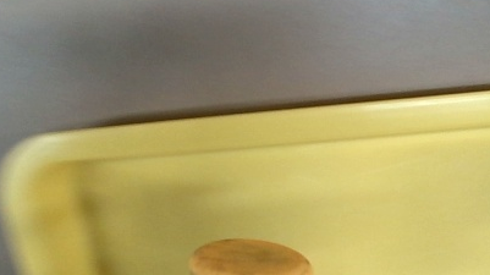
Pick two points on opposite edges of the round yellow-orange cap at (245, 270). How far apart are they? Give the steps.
Real size ≈ 4.0 cm
Endpoints: (190, 270), (312, 270)
Size in the image = 312 - 190 = 122 px
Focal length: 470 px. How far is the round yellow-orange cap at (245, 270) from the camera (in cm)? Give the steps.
Distance = focal length × real size / size in the image = 470 × 4.0 / 122 = 15.4 cm
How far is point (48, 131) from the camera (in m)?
0.250
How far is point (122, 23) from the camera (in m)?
0.230
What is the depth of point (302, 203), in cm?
25.7
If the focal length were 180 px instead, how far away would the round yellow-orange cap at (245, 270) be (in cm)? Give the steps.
Distance = focal length × real size / size in the image = 180 × 4.0 / 122 = 5.9 cm
